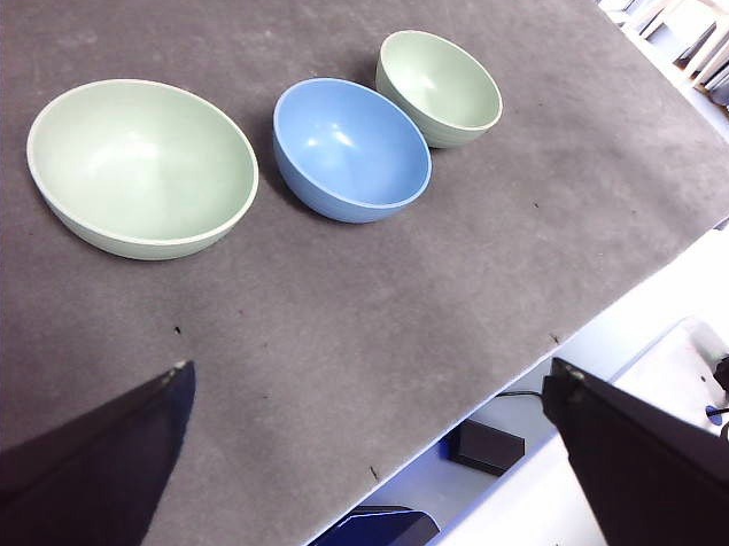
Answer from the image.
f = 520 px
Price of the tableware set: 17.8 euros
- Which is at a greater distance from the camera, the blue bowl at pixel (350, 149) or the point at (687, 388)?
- the point at (687, 388)
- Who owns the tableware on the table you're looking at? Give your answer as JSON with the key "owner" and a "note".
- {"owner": null, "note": "I can't tell from the photo who owns it."}
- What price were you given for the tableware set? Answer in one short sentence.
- The tableware set is priced at 17.8 euros.
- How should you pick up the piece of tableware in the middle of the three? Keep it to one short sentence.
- Pinch its rim gently with one finger inside and one outside, then lift it straight up.
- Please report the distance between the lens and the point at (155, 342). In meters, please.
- ~0.336 meters
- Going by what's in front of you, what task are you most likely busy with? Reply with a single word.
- Stacking
